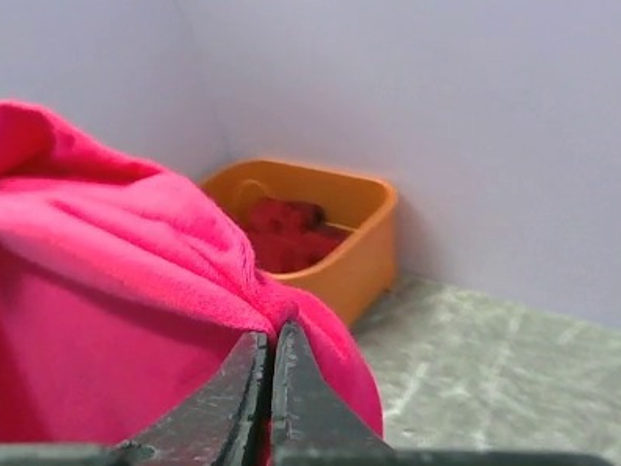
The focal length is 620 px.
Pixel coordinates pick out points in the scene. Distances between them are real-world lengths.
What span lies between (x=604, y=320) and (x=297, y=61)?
1.935 ft

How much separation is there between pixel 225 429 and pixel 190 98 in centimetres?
108.8

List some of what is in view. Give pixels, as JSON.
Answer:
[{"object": "cloth", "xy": [98, 278]}]

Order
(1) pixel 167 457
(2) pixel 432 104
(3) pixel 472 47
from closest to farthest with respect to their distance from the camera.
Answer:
(1) pixel 167 457, (3) pixel 472 47, (2) pixel 432 104

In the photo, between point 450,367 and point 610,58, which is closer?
point 610,58

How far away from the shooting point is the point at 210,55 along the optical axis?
1.085m

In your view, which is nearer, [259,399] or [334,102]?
[259,399]

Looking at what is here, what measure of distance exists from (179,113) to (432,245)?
499 millimetres

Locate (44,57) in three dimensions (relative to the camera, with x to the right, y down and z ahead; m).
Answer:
(-0.387, -0.255, 0.898)

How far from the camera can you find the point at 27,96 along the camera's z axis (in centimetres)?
88.9

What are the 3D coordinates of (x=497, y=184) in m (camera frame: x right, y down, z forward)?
(0.257, -0.066, 0.855)

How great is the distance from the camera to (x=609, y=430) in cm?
72.2

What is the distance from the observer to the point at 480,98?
0.801m

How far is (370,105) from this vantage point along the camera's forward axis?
3.020 feet

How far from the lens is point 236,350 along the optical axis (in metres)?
0.118

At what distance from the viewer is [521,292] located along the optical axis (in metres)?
0.930

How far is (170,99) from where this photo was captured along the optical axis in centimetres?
108.4

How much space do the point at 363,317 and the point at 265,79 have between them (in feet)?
1.388
